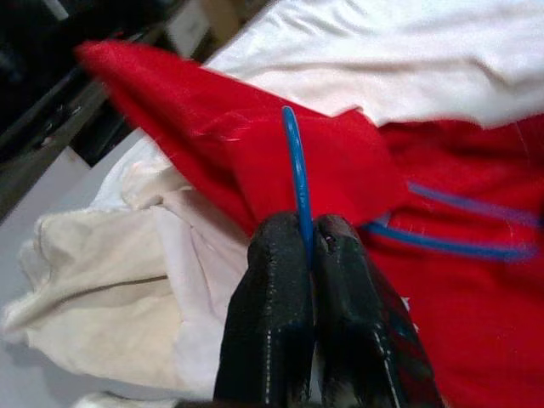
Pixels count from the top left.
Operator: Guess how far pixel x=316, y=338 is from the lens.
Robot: Approx. 6.6 cm
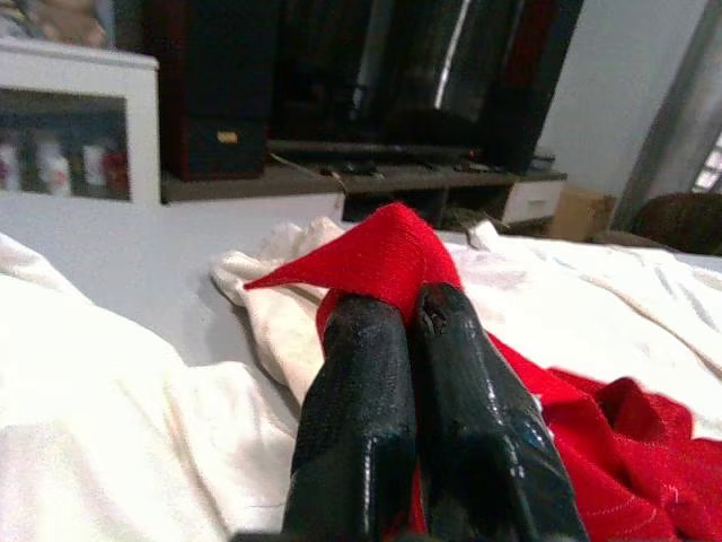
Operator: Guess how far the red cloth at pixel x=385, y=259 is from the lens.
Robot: Approx. 8.7 cm
